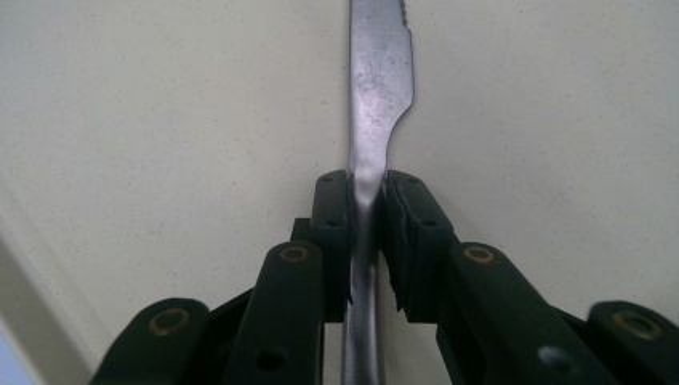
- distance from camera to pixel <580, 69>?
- 10.9 centimeters
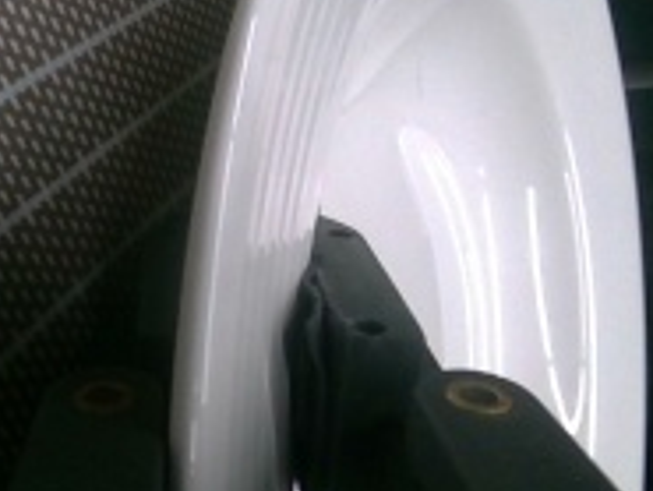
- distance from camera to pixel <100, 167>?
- 9.9 centimeters
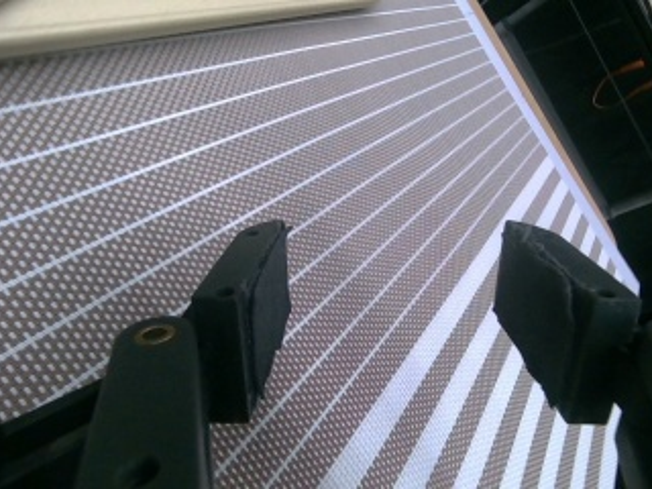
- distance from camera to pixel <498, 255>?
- 23.8 centimeters
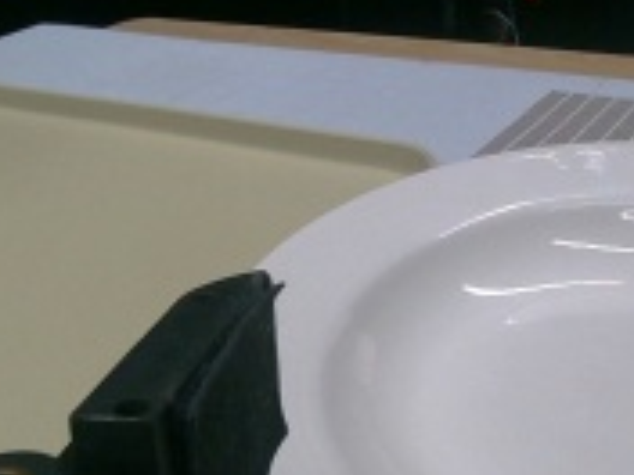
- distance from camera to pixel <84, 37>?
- 69.7 centimeters
